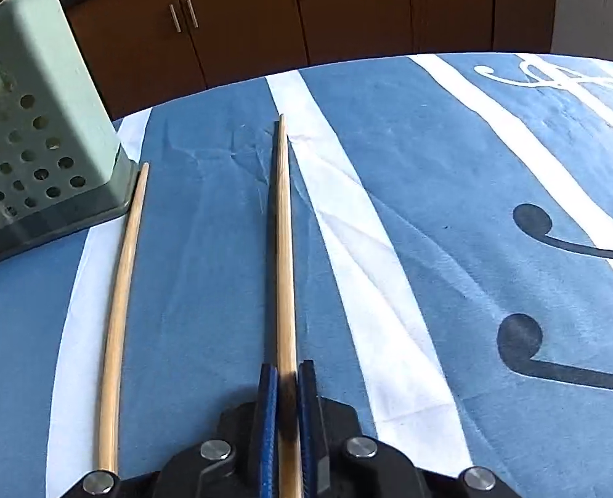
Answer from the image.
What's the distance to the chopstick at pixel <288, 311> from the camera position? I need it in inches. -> Looks like 5.5 in.
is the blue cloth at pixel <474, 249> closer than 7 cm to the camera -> No.
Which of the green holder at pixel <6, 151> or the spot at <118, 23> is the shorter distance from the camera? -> The closer one is the green holder at pixel <6, 151>.
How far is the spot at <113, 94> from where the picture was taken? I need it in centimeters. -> Maybe 113.8 cm.
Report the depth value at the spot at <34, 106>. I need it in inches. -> About 5.4 in.
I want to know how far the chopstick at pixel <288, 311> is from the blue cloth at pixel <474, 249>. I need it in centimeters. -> I get 8.3 cm.
